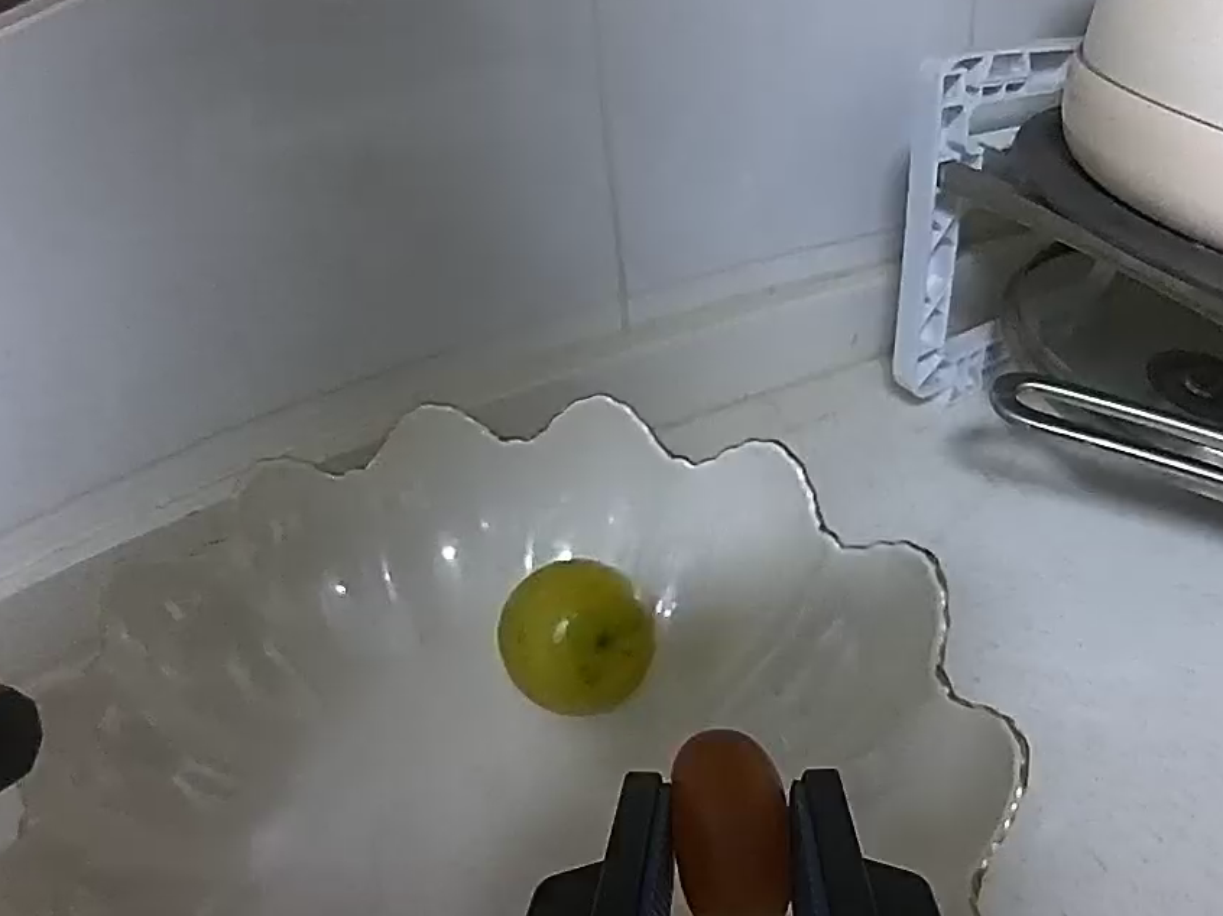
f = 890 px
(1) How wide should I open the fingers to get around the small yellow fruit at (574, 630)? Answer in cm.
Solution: Approx. 5 cm.
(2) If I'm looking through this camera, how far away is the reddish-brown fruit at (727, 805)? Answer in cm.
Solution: Approx. 11 cm.
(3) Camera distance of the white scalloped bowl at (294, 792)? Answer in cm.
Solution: Approx. 26 cm.
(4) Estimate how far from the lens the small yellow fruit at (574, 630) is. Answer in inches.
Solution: Approx. 10 in.
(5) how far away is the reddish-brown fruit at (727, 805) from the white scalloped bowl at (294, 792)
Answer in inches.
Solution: Approx. 8 in.
